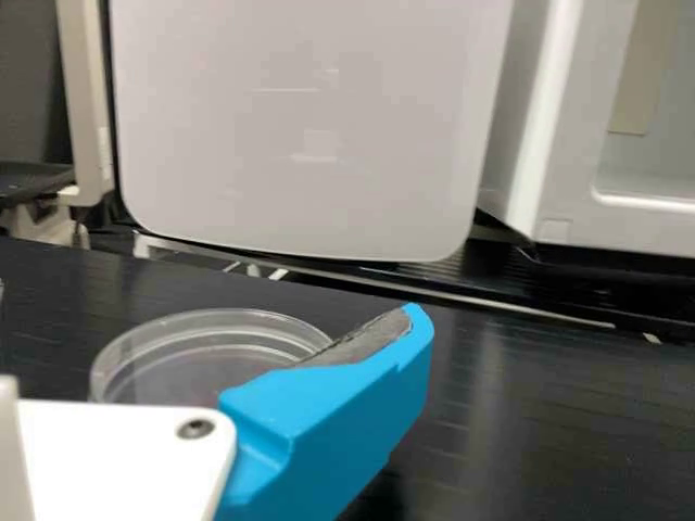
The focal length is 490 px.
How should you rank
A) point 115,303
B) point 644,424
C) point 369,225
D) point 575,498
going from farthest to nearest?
1. point 369,225
2. point 115,303
3. point 644,424
4. point 575,498

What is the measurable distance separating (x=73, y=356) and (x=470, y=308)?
0.266m

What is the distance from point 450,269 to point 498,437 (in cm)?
20.6

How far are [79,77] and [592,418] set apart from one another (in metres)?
0.548

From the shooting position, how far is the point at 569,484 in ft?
0.597

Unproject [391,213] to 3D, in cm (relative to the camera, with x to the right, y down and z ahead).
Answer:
(3.3, -3.5, 36.9)

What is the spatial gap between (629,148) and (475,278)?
0.370 meters

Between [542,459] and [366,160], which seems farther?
[366,160]

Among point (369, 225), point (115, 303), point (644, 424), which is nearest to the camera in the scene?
point (644, 424)

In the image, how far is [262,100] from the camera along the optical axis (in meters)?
0.363

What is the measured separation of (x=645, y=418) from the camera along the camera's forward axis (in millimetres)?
224

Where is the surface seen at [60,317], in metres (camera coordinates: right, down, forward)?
(-0.163, 0.033, 0.279)

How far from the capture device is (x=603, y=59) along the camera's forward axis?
30.5 cm

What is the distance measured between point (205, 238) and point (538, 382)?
276 mm

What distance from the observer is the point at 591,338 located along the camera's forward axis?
0.953ft

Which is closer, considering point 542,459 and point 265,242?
point 542,459

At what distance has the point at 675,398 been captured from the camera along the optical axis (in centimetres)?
23.9

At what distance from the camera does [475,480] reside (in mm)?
181

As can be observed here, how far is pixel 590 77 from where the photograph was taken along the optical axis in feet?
1.013

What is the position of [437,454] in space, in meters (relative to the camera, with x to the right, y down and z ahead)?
(0.035, 0.077, 0.193)

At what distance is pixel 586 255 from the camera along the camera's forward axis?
0.344 m

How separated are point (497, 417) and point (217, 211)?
0.270 m
